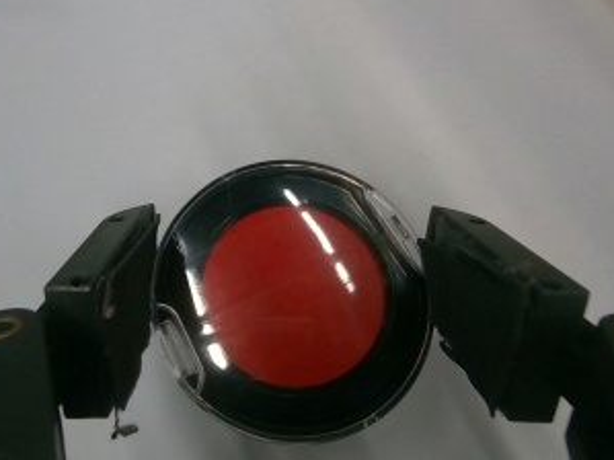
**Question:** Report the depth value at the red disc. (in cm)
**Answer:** 8.3 centimeters or so.

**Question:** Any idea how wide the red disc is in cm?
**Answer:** Around 3.4 centimeters across.

